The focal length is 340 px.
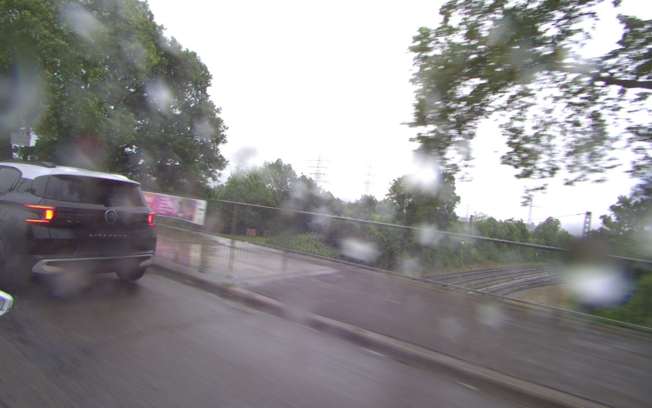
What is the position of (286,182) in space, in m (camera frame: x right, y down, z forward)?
(-8.32, -6.13, 68.48)

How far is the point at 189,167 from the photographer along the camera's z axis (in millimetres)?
31395

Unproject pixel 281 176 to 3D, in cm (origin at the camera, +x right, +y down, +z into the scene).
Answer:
(-925, -698, 6676)

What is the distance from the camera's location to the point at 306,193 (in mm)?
70114

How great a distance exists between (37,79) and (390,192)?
1916 inches

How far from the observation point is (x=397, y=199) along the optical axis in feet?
193

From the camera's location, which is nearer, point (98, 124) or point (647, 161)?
point (647, 161)

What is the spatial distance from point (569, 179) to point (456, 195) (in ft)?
204

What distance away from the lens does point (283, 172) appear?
222ft

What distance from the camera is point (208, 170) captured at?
37.3 m

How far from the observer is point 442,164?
10.8 m

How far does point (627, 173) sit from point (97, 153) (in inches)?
1284

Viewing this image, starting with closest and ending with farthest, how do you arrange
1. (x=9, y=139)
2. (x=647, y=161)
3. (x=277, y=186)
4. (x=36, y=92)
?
(x=647, y=161)
(x=36, y=92)
(x=9, y=139)
(x=277, y=186)

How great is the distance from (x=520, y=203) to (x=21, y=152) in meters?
35.2

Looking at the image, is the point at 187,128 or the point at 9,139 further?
the point at 187,128

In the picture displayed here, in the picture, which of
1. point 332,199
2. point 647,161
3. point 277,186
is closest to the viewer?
point 647,161

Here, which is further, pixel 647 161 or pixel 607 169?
pixel 647 161

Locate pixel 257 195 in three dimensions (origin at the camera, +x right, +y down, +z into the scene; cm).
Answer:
(-1265, -310, 6041)

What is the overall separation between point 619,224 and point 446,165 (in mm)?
46397

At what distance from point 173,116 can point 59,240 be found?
3897 cm

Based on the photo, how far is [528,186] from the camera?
481 inches

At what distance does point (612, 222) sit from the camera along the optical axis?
44807 mm

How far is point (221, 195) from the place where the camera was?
5612cm
